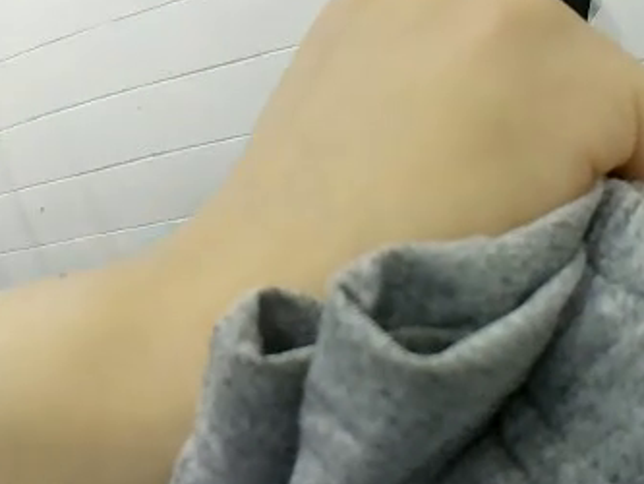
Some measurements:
Q: what is distance of the spot at column 76, row 204 to the camera
A: Approximately 1.98 meters.
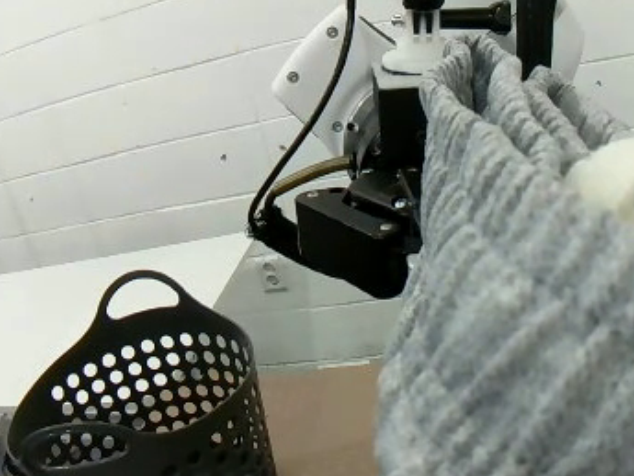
Q: what is distance of the spot at column 329, row 296 to the camera
A: Approximately 2.05 meters.
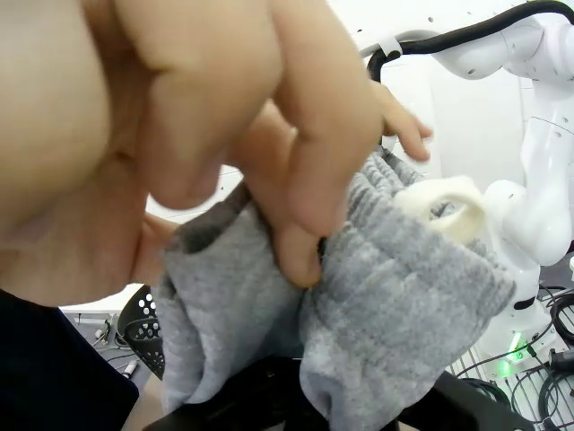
Q: what is distance of the spot at column 546, row 206 to the camera
A: Approximately 0.42 meters.
